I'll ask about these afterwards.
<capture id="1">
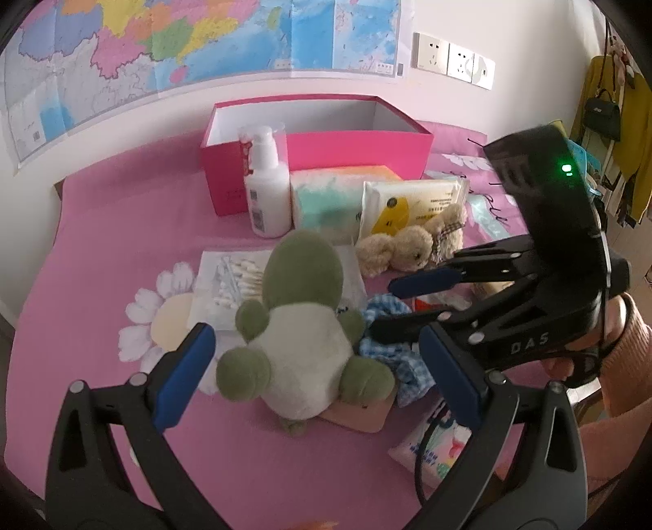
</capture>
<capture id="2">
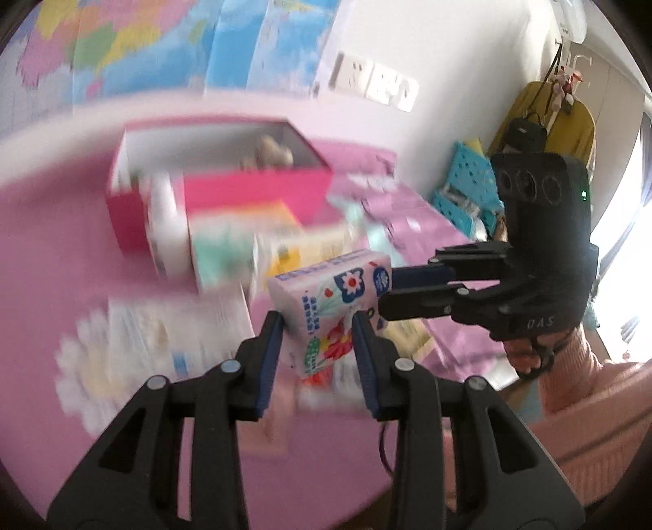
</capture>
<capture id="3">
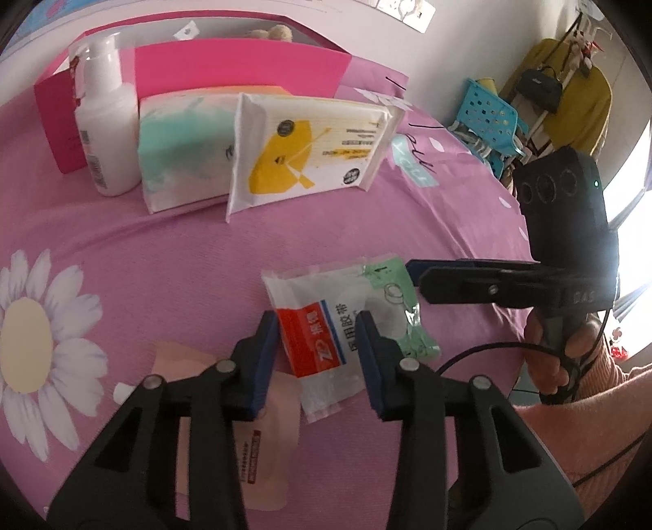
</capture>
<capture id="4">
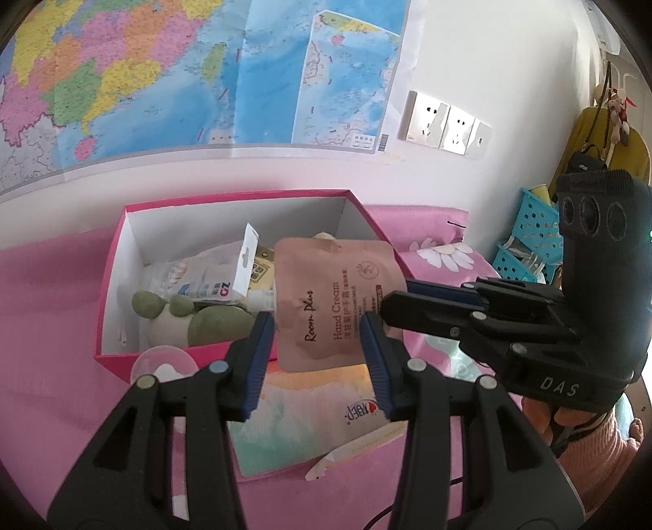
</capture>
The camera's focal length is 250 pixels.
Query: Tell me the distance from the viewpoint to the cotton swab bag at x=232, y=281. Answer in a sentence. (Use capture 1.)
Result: The cotton swab bag at x=232, y=281 sits 8.4 inches from the camera.
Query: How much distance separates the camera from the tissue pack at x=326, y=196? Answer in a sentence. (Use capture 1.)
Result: The depth of the tissue pack at x=326, y=196 is 8.9 inches.
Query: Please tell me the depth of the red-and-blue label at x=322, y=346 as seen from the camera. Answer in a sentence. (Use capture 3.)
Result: From where the picture was taken, the red-and-blue label at x=322, y=346 is about 4.6 inches away.
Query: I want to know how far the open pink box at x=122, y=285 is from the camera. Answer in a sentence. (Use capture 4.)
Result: The camera depth at the open pink box at x=122, y=285 is 7.5 inches.
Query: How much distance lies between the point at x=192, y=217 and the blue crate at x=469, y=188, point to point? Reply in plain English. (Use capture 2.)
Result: Straight-line distance, the point at x=192, y=217 to the blue crate at x=469, y=188: 36.0 inches.
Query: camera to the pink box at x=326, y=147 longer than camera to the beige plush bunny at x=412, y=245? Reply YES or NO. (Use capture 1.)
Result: YES.
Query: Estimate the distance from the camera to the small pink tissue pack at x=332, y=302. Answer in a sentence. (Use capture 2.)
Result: The camera depth at the small pink tissue pack at x=332, y=302 is 4.7 inches.
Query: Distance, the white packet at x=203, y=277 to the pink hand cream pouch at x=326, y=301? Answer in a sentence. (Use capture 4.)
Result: A straight line from the white packet at x=203, y=277 to the pink hand cream pouch at x=326, y=301 would be 6.0 inches long.
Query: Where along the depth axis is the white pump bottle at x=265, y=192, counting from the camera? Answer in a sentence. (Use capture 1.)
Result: From where the picture was taken, the white pump bottle at x=265, y=192 is about 9.1 inches away.
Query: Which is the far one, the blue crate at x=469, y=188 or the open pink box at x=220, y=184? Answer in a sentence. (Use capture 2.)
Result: In terms of distance to the camera, between the blue crate at x=469, y=188 and the open pink box at x=220, y=184 the larger belongs to the blue crate.
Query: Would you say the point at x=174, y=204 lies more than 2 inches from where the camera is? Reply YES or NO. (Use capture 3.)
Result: YES.
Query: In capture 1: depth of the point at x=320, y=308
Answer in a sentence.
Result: The distance from the camera to the point at x=320, y=308 comes out to 5.7 inches.
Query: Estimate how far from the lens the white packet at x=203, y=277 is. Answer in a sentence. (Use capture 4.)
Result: Relative to the camera, the white packet at x=203, y=277 sits at a depth of 8.9 inches.
